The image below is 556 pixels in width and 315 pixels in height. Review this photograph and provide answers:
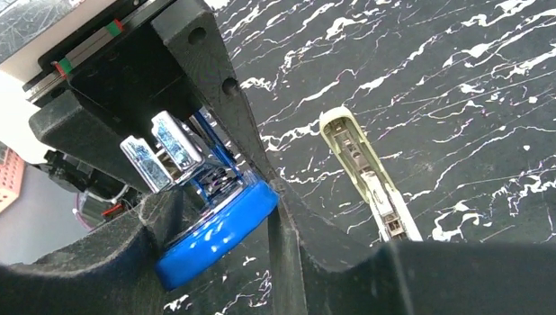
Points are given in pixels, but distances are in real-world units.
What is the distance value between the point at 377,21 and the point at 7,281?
1.725ft

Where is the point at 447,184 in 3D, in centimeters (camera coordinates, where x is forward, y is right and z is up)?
(36.5, 15.1, -2.3)

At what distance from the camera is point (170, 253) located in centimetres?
10.0

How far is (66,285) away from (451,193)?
1.180 feet

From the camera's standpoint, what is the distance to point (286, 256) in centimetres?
8.6

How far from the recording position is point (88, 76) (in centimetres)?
14.6

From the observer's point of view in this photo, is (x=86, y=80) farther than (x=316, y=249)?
Yes

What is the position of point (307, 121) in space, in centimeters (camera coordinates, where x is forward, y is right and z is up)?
(48.3, 3.5, 4.5)

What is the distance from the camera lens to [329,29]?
0.54m

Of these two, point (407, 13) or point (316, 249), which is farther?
point (407, 13)

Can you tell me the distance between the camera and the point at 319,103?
48.7cm

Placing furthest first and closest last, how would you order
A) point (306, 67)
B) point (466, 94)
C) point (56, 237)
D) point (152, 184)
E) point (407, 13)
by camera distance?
point (56, 237) > point (306, 67) > point (407, 13) > point (466, 94) > point (152, 184)

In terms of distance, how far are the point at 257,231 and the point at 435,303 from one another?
0.42 m

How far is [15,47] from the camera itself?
0.320ft

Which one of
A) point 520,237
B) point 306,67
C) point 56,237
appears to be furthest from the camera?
point 56,237

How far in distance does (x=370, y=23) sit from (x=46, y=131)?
45.5 centimetres

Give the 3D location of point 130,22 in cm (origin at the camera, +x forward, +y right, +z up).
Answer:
(14.5, -5.8, 5.2)

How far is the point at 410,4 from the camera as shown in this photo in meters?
0.49

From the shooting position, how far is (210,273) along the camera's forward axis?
0.45 metres

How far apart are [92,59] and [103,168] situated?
48mm

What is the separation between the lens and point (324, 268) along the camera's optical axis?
0.05 meters

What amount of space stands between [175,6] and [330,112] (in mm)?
195

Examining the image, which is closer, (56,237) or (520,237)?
(520,237)
